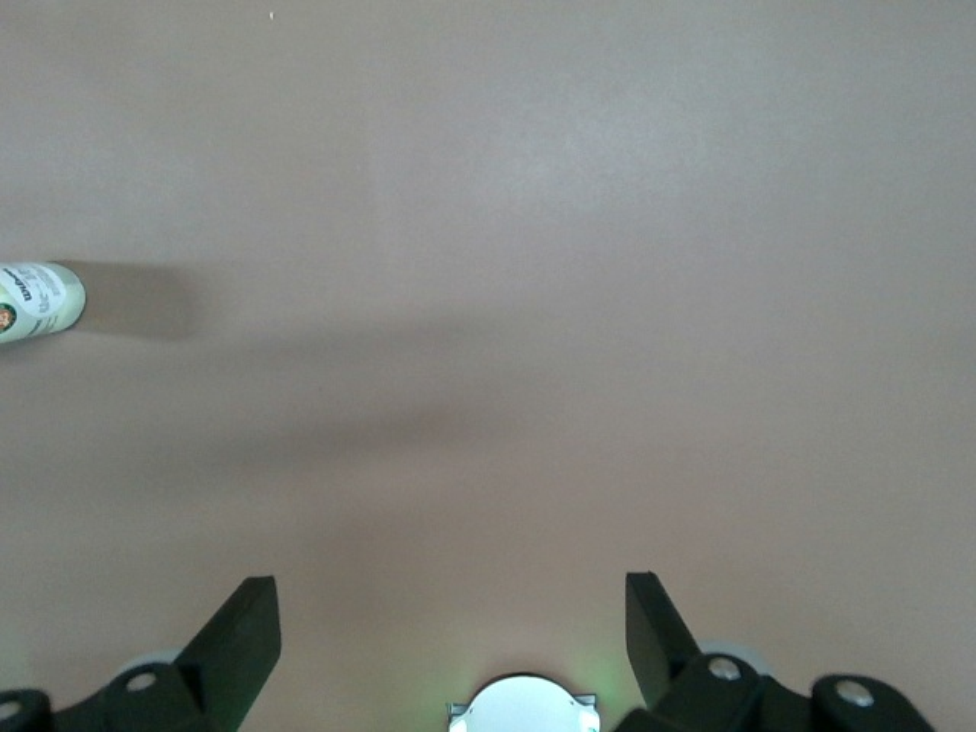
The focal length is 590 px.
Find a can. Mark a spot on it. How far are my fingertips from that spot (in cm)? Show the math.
Where the fingertips would meet: pixel (452, 583), depth: about 16.4 cm
Can: pixel (41, 296), depth: about 55.0 cm
Forward = object depth - fingertip depth = 55.0 - 16.4 = 38.6 cm
Right of the fingertips: about -41.2 cm
Down from the fingertips: about -12.7 cm
Straight-line distance = sqrt(forward^2 + right^2 + down^2) = sqrt(38.6^2 + (-41.2)^2 + (-12.7)^2) = 57.9 cm
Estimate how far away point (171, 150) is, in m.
0.586
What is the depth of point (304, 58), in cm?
56.6
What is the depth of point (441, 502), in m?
0.672
